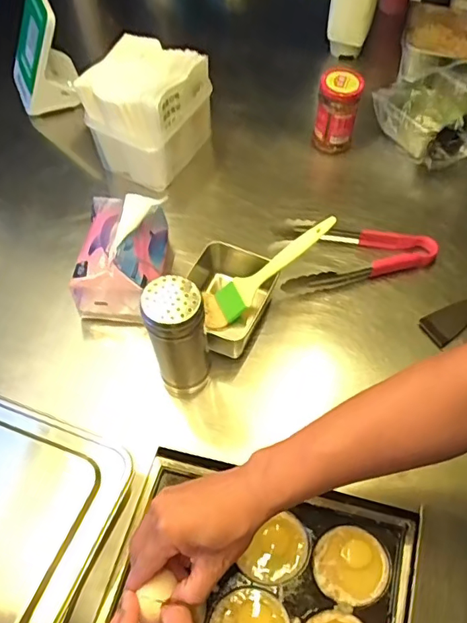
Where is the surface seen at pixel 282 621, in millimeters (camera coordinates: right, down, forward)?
(48, 309, 455)

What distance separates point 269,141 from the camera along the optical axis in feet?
2.92

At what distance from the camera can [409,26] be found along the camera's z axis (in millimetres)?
1059

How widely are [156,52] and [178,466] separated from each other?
22.70 inches

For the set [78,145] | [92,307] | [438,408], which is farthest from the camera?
[78,145]

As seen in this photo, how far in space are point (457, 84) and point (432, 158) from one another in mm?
157

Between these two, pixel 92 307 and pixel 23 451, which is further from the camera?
pixel 92 307

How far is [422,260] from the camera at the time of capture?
0.73 m

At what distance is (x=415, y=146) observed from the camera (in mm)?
842

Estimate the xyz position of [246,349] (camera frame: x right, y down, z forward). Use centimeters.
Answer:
(1.7, 5.2, 64.9)

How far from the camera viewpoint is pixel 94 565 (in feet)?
1.60

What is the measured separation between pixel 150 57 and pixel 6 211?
30.4 cm

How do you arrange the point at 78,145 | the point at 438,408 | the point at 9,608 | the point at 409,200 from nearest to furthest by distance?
the point at 438,408 < the point at 9,608 < the point at 409,200 < the point at 78,145

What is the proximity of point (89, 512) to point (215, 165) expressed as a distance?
1.900 ft

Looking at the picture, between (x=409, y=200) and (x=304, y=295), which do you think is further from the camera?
(x=409, y=200)

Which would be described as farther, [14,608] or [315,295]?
[315,295]

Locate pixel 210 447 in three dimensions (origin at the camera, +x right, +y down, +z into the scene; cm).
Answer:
(-3.1, 18.7, 66.6)

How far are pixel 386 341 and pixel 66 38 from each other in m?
1.26

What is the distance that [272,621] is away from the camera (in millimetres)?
457

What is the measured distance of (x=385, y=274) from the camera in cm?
71.5

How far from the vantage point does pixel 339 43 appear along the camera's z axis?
1.01m

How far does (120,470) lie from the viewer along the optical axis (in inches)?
20.33

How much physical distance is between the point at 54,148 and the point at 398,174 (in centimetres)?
58.4
